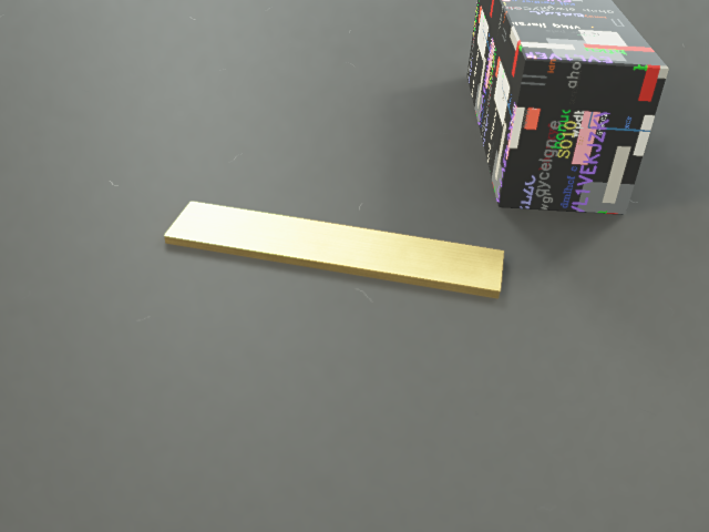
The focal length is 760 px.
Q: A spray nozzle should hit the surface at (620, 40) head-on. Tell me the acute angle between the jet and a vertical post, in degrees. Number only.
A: 0
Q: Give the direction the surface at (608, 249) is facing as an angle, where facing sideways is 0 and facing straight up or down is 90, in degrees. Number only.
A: 90
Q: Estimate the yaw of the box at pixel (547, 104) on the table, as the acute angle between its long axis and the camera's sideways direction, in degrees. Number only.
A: 88
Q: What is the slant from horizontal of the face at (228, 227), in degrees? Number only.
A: 0
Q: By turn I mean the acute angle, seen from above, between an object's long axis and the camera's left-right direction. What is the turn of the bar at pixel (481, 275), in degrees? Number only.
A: 12
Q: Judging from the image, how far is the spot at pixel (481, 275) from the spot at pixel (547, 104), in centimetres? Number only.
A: 7.8
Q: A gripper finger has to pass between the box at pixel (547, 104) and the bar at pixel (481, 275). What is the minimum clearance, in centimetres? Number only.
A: 3.9
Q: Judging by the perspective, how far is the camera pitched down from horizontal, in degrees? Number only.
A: 35
